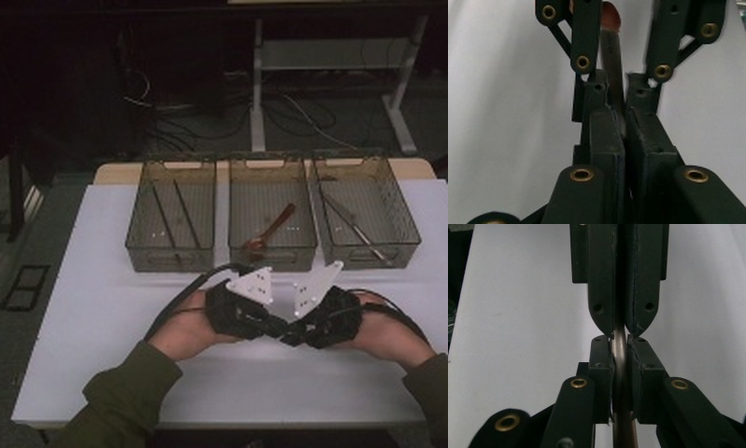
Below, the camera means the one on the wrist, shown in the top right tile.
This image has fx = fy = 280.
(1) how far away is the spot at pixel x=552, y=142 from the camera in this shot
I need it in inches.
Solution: 6.9 in
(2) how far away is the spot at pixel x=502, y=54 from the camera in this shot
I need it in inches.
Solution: 8.2 in
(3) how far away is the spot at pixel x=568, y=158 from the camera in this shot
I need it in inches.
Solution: 6.7 in
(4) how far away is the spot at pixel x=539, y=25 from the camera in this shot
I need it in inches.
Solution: 8.8 in
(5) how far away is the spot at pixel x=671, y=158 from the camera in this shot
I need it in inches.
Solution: 3.0 in
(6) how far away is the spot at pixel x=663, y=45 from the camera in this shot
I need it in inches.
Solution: 4.2 in
